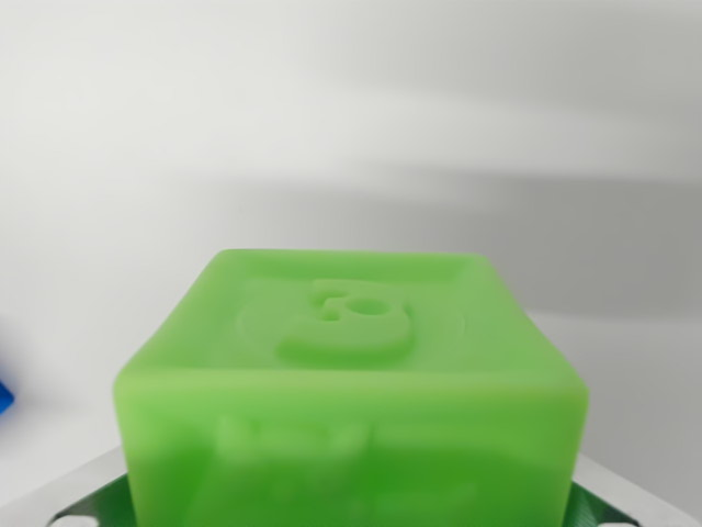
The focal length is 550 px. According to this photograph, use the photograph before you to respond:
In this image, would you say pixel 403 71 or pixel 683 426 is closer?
pixel 403 71

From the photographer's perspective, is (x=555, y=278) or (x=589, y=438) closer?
(x=555, y=278)

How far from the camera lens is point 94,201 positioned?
226mm

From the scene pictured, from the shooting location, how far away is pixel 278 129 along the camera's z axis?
0.218 metres

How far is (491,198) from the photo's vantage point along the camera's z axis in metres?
0.226

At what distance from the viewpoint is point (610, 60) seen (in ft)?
0.690

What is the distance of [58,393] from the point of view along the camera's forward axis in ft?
0.825

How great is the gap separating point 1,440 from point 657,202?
1.008ft

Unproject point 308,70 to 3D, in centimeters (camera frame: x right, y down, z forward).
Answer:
(-1.9, -7.4, 21.1)

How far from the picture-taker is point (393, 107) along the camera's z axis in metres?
0.215

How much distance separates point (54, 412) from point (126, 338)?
52mm

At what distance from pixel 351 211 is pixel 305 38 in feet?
0.221

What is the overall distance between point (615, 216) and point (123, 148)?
0.199 m

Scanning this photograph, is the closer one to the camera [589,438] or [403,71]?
[403,71]

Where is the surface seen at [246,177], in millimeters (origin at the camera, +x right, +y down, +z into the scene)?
(-46, -35, 223)

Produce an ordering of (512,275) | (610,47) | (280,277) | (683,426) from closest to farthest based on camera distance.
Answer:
(280,277) < (610,47) < (512,275) < (683,426)

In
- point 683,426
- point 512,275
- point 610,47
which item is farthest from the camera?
point 683,426

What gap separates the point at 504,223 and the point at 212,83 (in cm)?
12.8

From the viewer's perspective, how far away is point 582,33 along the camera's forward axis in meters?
0.208

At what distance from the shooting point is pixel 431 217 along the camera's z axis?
0.228 meters

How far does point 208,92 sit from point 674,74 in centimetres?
17.7

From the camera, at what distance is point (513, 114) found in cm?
21.6

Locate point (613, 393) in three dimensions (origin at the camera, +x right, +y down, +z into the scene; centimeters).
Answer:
(11.4, 5.8, 25.1)
